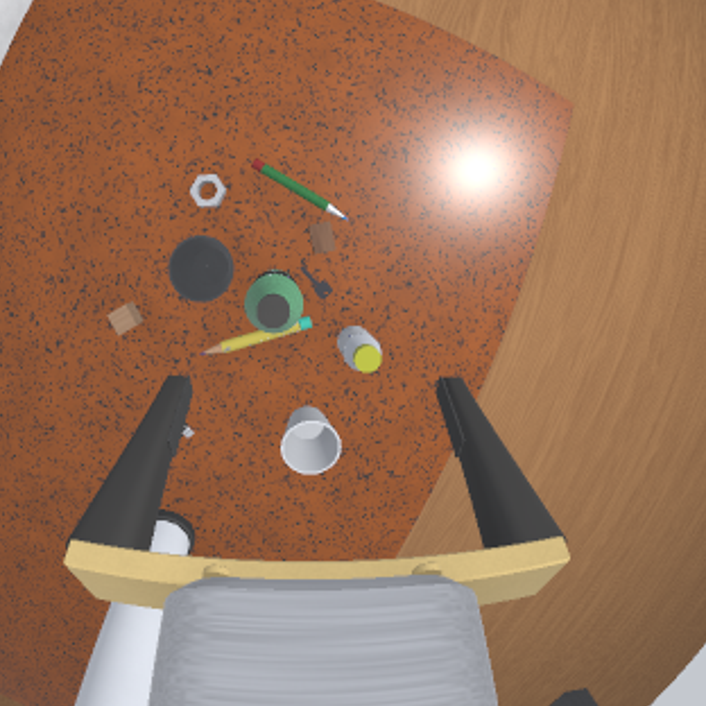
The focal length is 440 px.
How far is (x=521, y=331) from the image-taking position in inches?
53.56

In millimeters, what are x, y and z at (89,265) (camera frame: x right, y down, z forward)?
(-343, -111, 493)

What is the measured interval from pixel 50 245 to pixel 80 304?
0.093 m

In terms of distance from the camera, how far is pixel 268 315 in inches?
14.96

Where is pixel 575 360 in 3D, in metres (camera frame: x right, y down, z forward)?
(0.793, 0.038, 1.427)

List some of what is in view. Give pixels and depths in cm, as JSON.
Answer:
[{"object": "block", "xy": [322, 238], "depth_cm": 52.3}, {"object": "bottle", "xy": [274, 304], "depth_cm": 37.9}, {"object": "marker", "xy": [256, 338], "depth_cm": 53.8}, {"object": "cup", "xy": [200, 268], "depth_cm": 51.6}, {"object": "key", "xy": [320, 286], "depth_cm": 54.8}]

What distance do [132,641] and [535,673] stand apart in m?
2.557

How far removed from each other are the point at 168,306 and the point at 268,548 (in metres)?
0.397

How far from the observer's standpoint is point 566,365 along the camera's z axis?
1424 mm

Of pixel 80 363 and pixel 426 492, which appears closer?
pixel 80 363

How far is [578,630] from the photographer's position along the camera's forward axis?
1.870 meters

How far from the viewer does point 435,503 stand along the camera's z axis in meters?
1.460

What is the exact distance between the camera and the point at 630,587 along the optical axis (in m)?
1.866

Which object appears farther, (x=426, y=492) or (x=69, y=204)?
(x=426, y=492)

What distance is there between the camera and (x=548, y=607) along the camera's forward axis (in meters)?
1.749

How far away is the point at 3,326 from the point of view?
0.486m

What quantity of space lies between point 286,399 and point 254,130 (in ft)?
1.162
